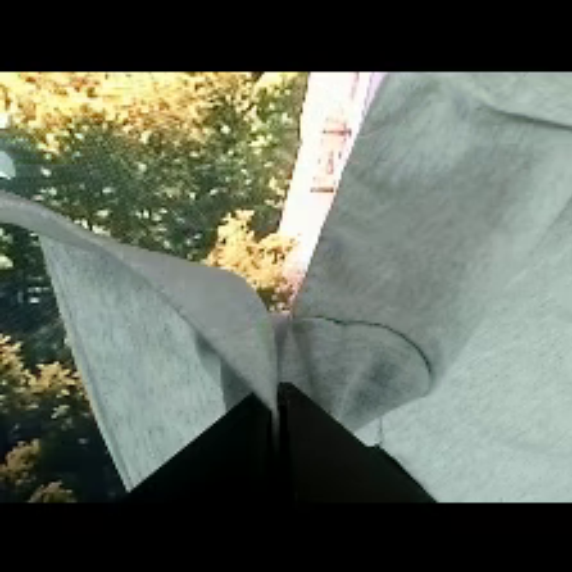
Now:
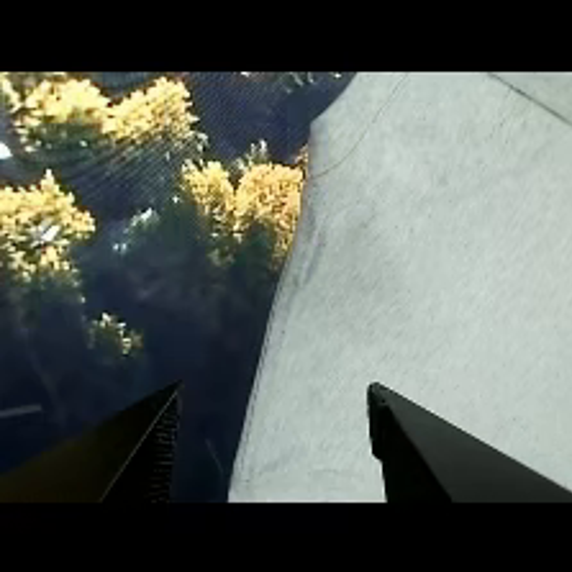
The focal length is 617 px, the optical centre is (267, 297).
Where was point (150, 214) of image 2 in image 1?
out of view
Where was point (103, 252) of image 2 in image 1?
out of view
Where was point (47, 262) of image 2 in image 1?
out of view
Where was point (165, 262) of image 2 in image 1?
out of view
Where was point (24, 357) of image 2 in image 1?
out of view
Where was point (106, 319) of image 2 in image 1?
out of view
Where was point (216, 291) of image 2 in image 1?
out of view
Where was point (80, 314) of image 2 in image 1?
out of view
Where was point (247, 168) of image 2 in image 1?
out of view
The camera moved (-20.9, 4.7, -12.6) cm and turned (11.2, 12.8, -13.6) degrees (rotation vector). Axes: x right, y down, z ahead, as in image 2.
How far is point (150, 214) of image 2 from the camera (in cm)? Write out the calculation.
Same point in image 1: out of view, so can't triangulate
Depth ≈ 28.6 cm
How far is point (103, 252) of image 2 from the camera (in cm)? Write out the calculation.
Same point in image 1: out of view, so can't triangulate
Depth ≈ 28.5 cm
